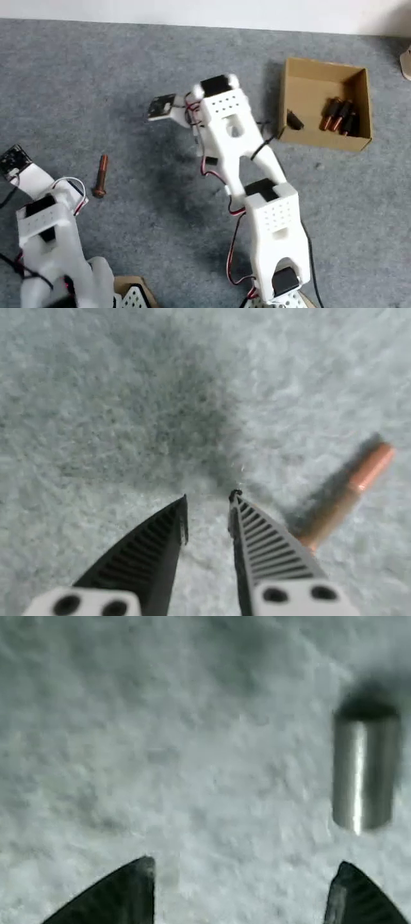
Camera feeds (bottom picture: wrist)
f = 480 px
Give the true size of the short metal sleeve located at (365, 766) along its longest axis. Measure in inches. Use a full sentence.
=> Measured along its longest side, the short metal sleeve located at (365, 766) is about 1.5 inches.
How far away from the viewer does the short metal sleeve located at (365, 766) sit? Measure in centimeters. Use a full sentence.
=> The short metal sleeve located at (365, 766) sits 13.4 centimeters from the camera.
